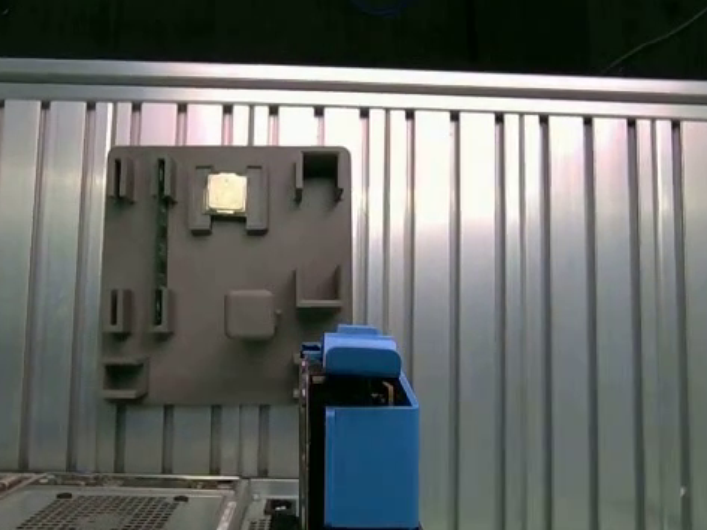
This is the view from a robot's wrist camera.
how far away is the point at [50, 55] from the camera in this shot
129.7 cm
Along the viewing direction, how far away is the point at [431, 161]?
52.2 cm
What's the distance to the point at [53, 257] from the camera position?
47.9 cm
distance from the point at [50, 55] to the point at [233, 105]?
103.2 cm
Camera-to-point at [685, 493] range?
51.0 cm
